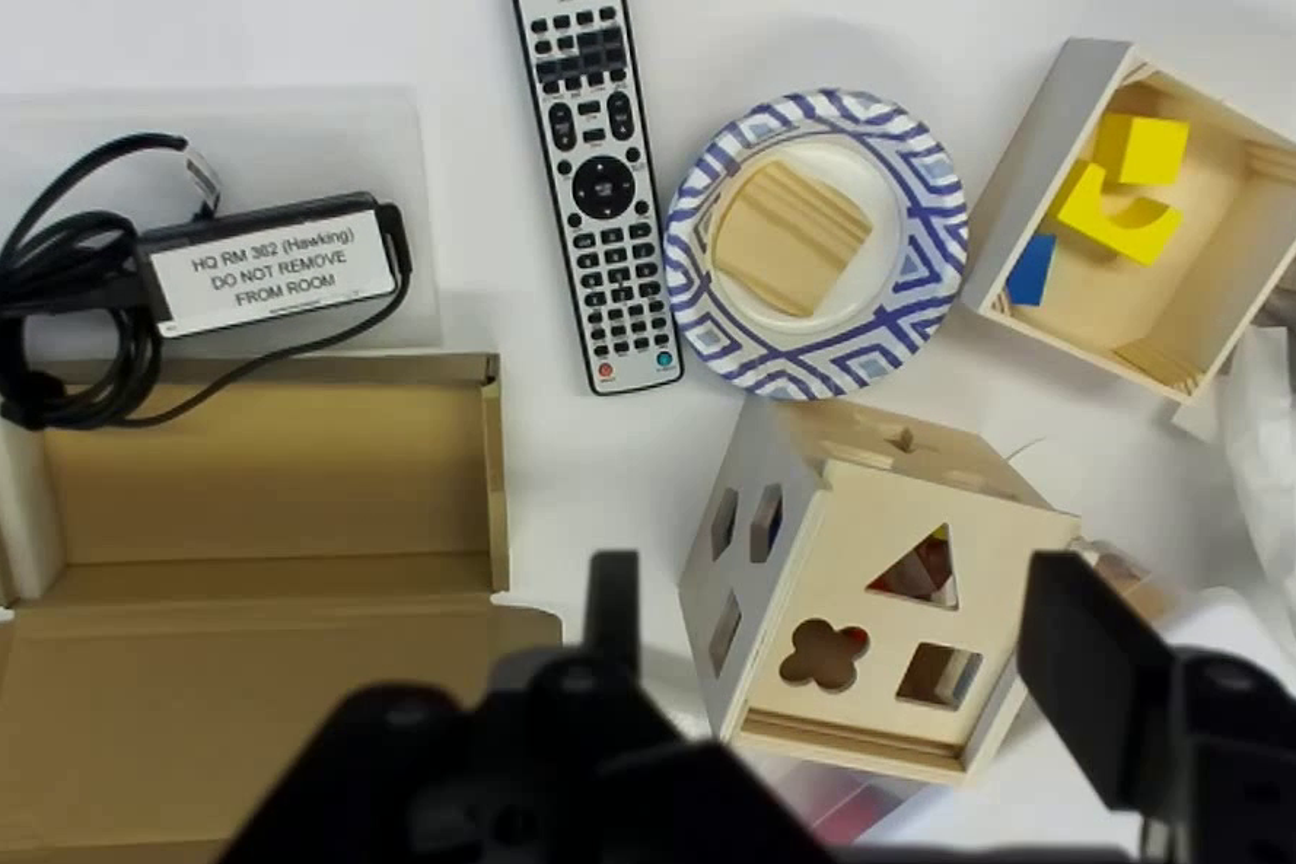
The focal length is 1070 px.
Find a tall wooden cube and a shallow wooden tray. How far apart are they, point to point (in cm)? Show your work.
Tall wooden cube: pixel (847, 548), depth ~ 49.8 cm
Shallow wooden tray: pixel (1029, 184), depth ~ 51.9 cm
Difference across the image ~ 19.9 cm
Depth difference = 51.9 - 49.8 = 2.1 cm
Straight-line distance = sqrt(difference across the image**2 + depth difference**2) = sqrt(19.9**2 + 2.1**2) = 20.0 cm
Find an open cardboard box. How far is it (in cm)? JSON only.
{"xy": [277, 724], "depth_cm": 51.6}
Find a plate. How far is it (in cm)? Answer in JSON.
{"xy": [927, 184], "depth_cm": 52.4}
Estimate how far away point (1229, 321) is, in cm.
54.7
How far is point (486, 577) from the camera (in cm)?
58.9
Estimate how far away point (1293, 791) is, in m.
0.095
